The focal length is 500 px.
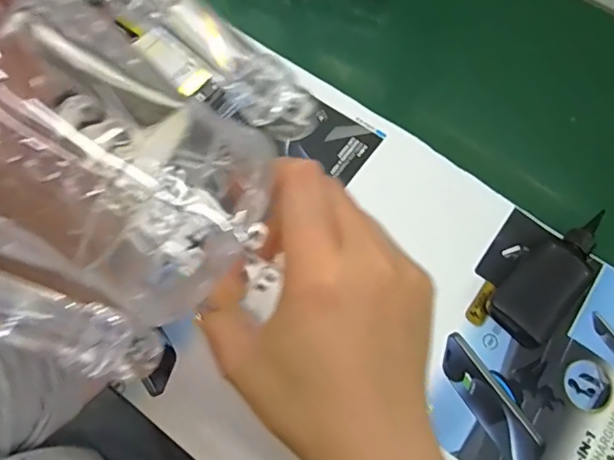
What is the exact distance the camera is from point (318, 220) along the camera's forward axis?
0.18 m

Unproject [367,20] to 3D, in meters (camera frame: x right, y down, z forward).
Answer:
(0.109, -0.374, 0.885)

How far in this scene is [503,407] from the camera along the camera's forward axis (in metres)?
0.40

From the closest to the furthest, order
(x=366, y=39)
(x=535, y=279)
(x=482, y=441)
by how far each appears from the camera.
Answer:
(x=482, y=441)
(x=535, y=279)
(x=366, y=39)

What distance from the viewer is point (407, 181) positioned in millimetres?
474

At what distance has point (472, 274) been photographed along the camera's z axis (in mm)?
439

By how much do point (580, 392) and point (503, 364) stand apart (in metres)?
0.07

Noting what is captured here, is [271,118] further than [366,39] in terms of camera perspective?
No

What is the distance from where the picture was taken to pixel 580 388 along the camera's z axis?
401mm

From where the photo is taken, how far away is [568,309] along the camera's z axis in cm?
42.5

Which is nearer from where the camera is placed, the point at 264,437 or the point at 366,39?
the point at 264,437

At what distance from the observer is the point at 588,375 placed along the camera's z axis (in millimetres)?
405

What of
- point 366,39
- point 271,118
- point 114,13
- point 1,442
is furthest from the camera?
point 366,39

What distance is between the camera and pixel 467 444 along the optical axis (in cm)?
38.7

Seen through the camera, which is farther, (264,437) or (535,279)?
(535,279)

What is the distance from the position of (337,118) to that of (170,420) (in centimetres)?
30.7

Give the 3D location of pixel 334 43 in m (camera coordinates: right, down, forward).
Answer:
(0.053, -0.345, 0.924)

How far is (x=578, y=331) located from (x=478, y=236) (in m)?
0.12

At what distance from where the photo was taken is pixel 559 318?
0.42m

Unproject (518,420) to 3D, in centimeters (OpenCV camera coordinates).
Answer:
(17.0, 15.4, 39.4)

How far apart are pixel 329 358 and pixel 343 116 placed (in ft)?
1.15

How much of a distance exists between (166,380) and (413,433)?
0.26 m
